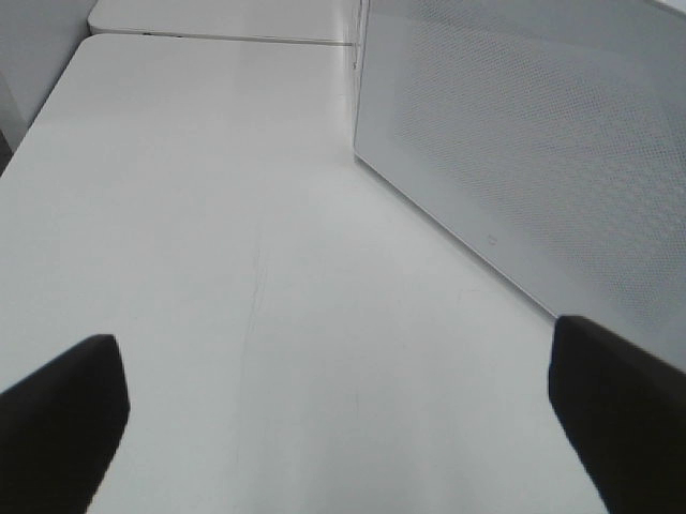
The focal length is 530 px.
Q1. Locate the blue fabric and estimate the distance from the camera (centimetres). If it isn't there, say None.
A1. None

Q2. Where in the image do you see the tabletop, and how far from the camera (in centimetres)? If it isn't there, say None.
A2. [213, 213], 50 centimetres

